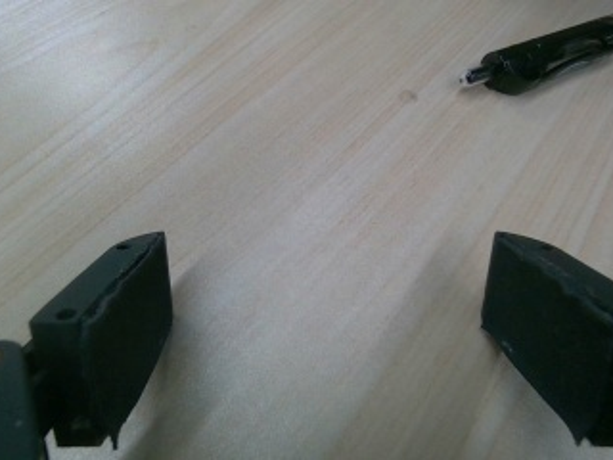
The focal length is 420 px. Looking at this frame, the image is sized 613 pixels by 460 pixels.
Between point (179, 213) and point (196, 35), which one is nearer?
point (179, 213)

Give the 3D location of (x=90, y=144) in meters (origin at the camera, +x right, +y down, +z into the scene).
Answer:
(-0.068, -0.027, 0.127)

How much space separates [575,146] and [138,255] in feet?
0.440

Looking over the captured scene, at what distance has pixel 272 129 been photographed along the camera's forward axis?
0.133 m

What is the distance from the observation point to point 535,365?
78 millimetres

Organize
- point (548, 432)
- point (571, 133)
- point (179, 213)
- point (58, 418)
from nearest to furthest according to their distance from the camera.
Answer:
point (58, 418), point (548, 432), point (179, 213), point (571, 133)

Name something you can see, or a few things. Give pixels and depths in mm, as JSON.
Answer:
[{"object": "pen", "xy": [573, 43], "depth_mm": 145}]

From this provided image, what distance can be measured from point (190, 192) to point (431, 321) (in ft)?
0.245

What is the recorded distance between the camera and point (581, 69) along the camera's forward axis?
0.501 feet

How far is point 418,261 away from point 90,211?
0.092 metres

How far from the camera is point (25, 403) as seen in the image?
0.051m

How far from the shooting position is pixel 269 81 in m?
0.144

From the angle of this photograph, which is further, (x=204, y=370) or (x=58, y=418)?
(x=204, y=370)

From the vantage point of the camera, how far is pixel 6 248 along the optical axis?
0.358 ft

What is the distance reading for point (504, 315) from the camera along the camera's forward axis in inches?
3.38

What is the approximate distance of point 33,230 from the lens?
112 millimetres

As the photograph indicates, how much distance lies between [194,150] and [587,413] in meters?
0.113

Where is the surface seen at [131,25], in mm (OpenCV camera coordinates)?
(-67, -78, 156)
